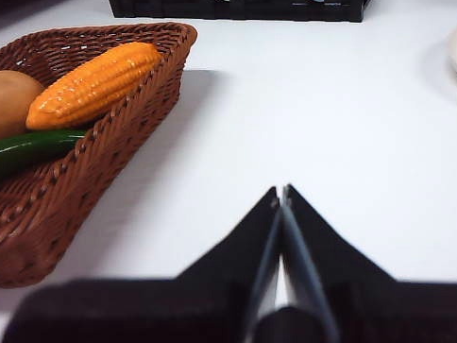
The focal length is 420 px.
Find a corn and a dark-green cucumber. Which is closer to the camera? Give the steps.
Corn: at (93, 85), depth ≈ 33.7 cm
Dark-green cucumber: at (15, 155), depth ≈ 30.0 cm
Comparison: 30.0 < 33.7
Answer: dark-green cucumber
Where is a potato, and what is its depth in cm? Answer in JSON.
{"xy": [0, 105], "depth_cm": 30.8}
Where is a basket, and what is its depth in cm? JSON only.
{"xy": [115, 135], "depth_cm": 27.2}
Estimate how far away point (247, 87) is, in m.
0.42
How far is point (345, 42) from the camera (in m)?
0.49
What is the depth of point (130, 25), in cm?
41.8
